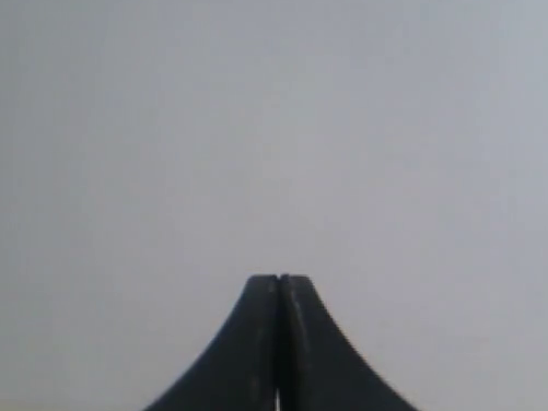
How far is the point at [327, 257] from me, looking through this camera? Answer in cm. 62.4 centimetres.
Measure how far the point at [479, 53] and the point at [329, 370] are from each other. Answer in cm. 55.6 centimetres.
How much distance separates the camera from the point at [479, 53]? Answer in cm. 56.2 centimetres.
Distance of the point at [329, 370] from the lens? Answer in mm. 81 millimetres.
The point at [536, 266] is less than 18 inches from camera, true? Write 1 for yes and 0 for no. 0
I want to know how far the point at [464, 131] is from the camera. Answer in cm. 58.3 centimetres.
